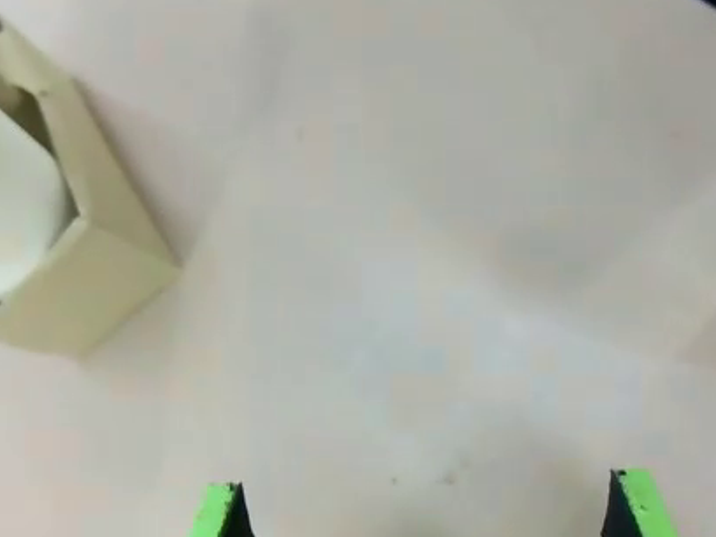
Query: Camera distance of the spot at pixel [4, 104]?
(a) 20.1 inches
(b) 5.7 inches
(c) 10.7 inches
(d) 3.0 inches
Result: (c)
Query: Camera-to-spot at pixel [232, 460] range?
(a) 7.5 inches
(b) 12.1 inches
Result: (b)
Query: In three-dimensional space, how far apart are the spot at pixel [232, 460] and the spot at pixel [323, 458]?
(a) 0.9 inches
(b) 0.4 inches
(c) 4.1 inches
(d) 1.9 inches
Result: (d)
Query: Is the separation between the spot at pixel [323, 458] and the camera under 6 inches?
(a) Yes
(b) No
Result: (b)
Query: From the camera's viewpoint, is the spot at pixel [4, 2] closer in than the spot at pixel [571, 330]?
(a) No
(b) Yes
Result: (a)
Query: Has the spot at pixel [136, 292] got more than 30 inches of space between it and the camera?
(a) No
(b) Yes
Result: (a)
Query: Let me know the depth of the spot at pixel [243, 390].
(a) 1.8 inches
(b) 3.4 inches
(c) 12.5 inches
(d) 6.5 inches
Result: (c)
